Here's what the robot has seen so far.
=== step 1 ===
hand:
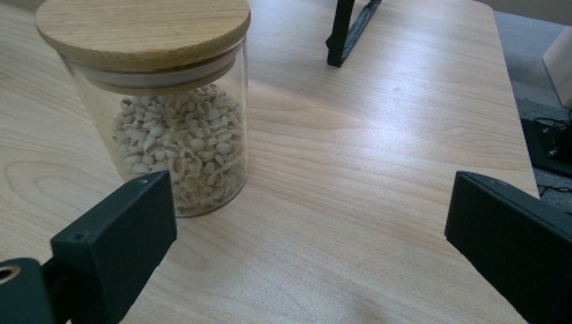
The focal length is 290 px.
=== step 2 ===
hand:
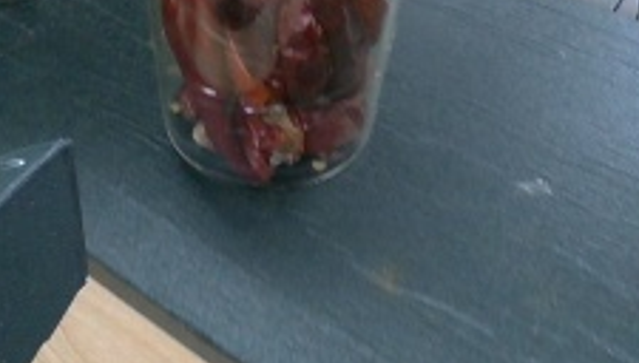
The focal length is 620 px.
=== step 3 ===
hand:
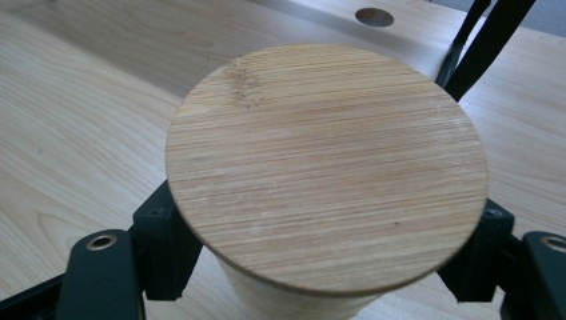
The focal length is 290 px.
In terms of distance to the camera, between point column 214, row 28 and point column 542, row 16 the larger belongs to point column 542, row 16.
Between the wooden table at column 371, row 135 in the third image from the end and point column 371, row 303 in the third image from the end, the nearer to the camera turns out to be point column 371, row 303 in the third image from the end.
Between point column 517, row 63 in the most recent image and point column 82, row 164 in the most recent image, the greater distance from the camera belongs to point column 517, row 63 in the most recent image.
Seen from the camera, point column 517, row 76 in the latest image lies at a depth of 29.5 cm.
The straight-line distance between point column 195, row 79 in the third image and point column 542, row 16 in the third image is 45.4 cm.
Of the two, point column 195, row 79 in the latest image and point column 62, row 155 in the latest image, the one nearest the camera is point column 62, row 155 in the latest image.
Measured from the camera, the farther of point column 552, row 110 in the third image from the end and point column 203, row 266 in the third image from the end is point column 552, row 110 in the third image from the end.
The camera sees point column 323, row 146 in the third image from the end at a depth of 19.2 cm.
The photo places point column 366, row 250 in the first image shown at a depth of 14.2 cm.
